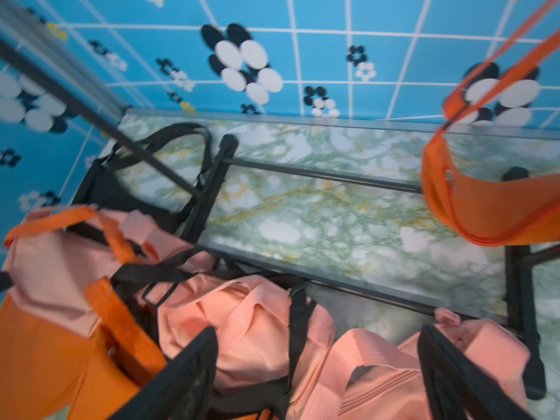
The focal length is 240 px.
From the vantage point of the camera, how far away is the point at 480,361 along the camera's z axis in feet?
0.66

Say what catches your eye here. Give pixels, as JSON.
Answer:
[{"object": "pink bag", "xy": [374, 364]}]

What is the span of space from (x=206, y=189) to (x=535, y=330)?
577 millimetres

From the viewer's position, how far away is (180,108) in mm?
695

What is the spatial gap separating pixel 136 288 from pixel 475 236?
1.537ft

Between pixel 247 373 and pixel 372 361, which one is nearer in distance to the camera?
pixel 372 361

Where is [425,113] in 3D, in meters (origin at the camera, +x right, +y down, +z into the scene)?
(0.311, -0.193, 0.459)

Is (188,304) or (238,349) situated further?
(188,304)

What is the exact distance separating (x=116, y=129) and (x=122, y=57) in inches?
14.38

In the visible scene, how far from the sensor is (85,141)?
70.9 cm

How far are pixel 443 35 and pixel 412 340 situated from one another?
43.2 cm

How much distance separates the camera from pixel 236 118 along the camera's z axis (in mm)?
614

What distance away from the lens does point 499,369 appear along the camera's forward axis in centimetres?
19.3

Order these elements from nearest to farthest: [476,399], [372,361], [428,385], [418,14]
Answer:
[476,399]
[428,385]
[372,361]
[418,14]

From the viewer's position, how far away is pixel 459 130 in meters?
0.44

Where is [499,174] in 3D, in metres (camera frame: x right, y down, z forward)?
(0.399, -0.060, 0.374)

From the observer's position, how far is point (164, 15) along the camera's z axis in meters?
0.47

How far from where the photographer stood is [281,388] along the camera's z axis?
0.29 m
